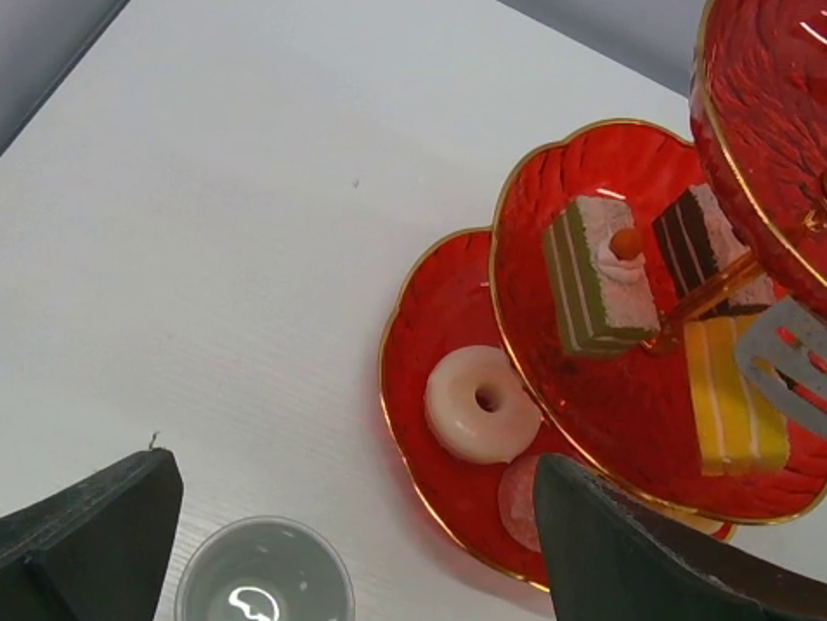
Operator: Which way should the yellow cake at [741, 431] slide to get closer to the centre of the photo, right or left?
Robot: left
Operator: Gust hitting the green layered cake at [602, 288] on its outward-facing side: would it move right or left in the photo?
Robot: left
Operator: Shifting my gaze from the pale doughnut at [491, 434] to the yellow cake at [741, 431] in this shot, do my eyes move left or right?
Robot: right
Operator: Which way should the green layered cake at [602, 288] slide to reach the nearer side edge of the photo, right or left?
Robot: right
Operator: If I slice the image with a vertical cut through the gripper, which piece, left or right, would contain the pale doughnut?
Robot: right
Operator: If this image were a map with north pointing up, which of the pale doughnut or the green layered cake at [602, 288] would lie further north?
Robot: the green layered cake
